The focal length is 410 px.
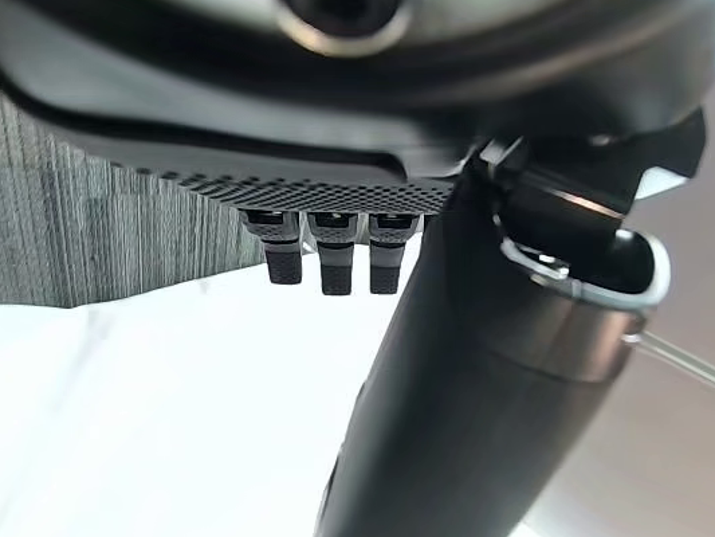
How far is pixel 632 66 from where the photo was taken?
0.043m

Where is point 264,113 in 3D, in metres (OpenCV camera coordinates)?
(-0.011, -0.019, 0.051)

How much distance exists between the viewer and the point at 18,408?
24.6cm

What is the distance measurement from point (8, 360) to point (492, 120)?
1.056ft

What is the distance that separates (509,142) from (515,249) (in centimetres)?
1.6

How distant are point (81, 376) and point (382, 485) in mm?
291

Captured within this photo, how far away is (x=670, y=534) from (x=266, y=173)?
3.653ft

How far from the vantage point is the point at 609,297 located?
4.6cm

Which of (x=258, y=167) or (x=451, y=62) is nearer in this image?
(x=451, y=62)

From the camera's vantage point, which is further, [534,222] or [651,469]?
[651,469]

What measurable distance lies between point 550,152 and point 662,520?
3.582 ft

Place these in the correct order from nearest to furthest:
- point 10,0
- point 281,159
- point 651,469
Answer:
1. point 10,0
2. point 281,159
3. point 651,469

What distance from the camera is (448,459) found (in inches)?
2.20

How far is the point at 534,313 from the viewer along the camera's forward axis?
1.83 inches

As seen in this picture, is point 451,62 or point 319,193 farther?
point 319,193

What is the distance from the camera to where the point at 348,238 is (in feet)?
0.513

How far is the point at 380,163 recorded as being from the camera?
0.062 meters

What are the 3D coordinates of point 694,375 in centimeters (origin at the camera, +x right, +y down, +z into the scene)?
(64.9, 20.5, 74.4)

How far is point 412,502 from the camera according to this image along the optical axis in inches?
2.35

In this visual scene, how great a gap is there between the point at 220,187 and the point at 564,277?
2.48 inches

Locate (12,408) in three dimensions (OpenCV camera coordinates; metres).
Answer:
(-0.203, 0.083, 0.245)

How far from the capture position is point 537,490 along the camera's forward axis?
0.189ft

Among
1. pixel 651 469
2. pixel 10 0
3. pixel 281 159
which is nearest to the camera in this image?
pixel 10 0
